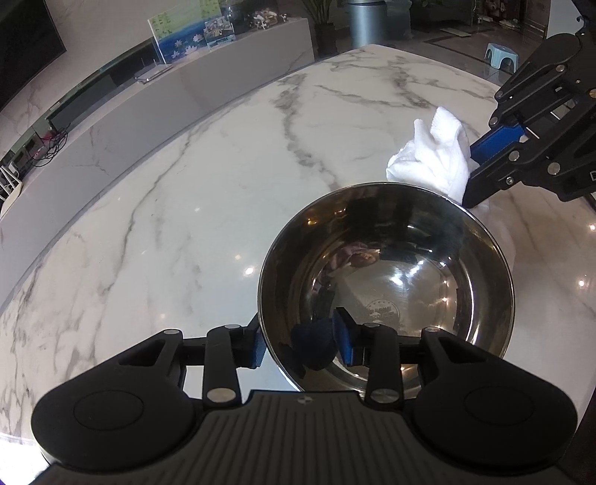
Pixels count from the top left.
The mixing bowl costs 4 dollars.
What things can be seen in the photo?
A shiny bowl, a crumpled white cloth or tissue, black grippers, a small blue stool and a bin are in view.
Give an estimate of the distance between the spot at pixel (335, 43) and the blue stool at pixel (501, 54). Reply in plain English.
Somewhere around 45.0 inches.
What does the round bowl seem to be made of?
Shiny metal
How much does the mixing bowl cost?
The mixing bowl costs 4 dollars.
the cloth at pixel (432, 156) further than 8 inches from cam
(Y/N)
N
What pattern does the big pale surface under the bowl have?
Grey marble-like veins
